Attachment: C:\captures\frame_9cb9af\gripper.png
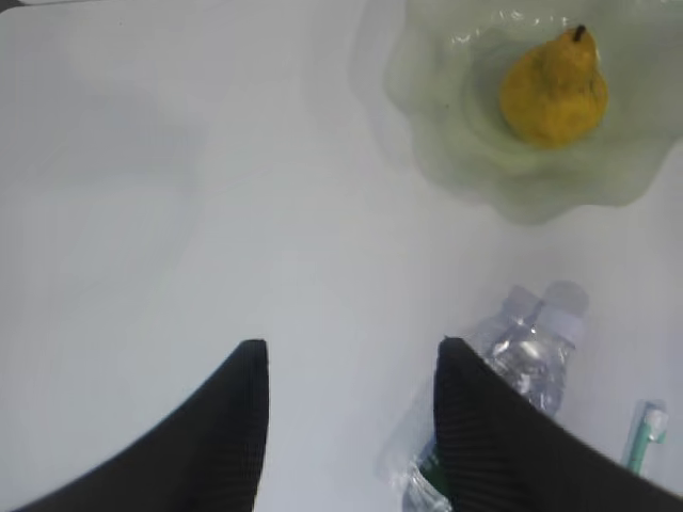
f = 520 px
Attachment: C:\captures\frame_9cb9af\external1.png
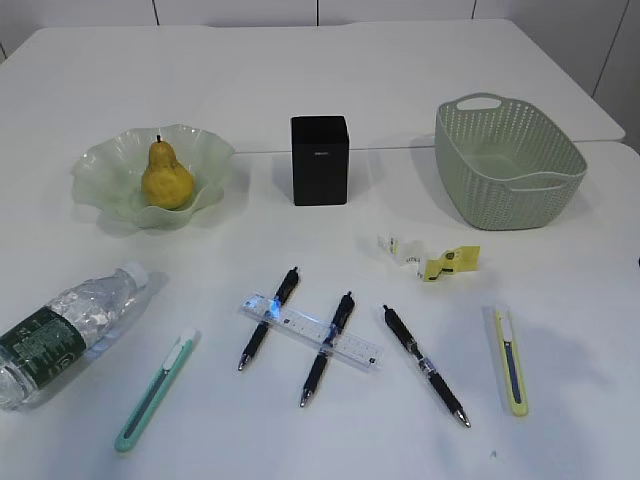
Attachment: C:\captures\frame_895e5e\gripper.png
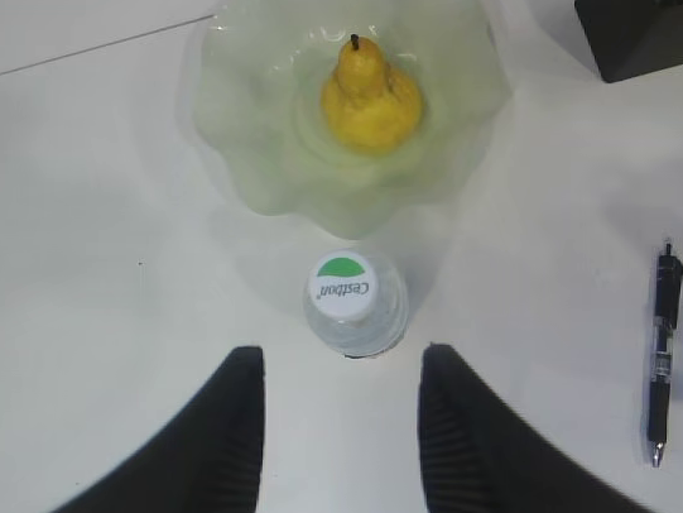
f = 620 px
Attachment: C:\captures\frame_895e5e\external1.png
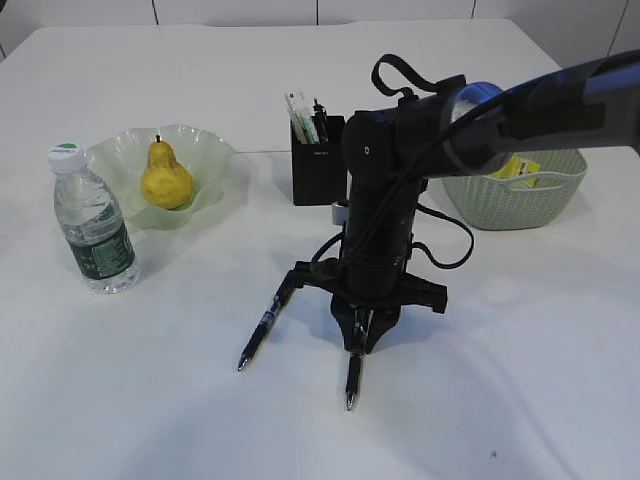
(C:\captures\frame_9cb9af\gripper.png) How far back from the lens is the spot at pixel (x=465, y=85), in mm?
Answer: 426 mm
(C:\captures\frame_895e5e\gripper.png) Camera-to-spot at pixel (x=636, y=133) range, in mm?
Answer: 459 mm
